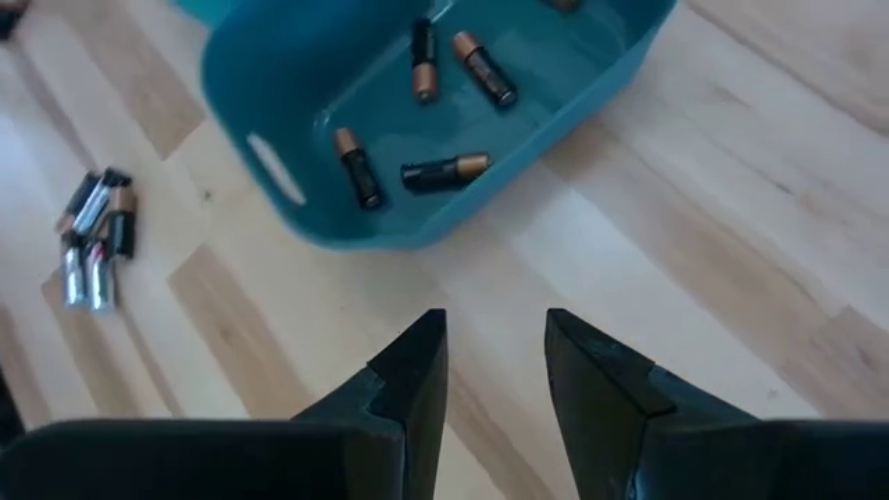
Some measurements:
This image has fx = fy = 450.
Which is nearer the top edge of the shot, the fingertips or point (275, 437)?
The fingertips
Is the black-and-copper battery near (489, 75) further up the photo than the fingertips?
Yes
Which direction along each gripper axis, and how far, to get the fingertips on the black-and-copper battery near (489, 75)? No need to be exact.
0.01m right / 0.06m up / 0.17m forward
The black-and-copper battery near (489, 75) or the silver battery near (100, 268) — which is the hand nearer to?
The black-and-copper battery
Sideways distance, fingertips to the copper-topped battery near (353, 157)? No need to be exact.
0.07m left
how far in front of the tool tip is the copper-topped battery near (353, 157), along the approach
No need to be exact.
0.17m
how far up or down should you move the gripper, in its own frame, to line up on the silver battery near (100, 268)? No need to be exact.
0.06m down
